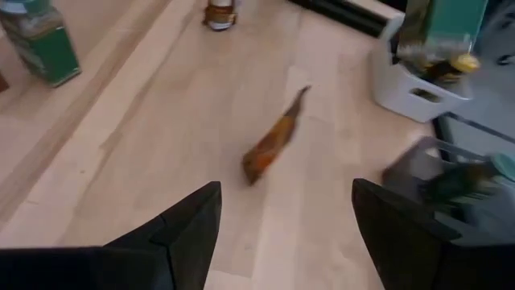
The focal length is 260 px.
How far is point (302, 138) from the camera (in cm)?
38.8
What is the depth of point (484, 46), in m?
3.150
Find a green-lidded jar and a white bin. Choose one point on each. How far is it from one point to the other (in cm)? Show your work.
Green-lidded jar: pixel (30, 19), depth ≈ 24.5 cm
White bin: pixel (396, 81), depth ≈ 43.7 cm
Gap in the image plane ≈ 44.9 cm
Depth gap = 43.7 - 24.5 = 19.2 cm
Distance = √(gap in the image plane² + depth gap²) = √(44.9² + 19.2²) = 48.8 cm
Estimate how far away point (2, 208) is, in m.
0.238
